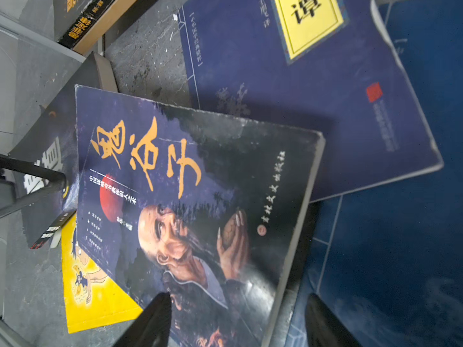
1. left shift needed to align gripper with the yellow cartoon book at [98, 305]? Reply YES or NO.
YES
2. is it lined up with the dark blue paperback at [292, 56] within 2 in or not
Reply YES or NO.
NO
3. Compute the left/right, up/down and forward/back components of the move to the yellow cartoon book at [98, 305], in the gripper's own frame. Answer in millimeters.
Shift 144 mm to the left, 125 mm down and 87 mm forward.
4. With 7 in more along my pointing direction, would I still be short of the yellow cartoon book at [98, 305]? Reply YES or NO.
NO
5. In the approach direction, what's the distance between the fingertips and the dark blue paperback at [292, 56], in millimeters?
80 mm from the fingertips.
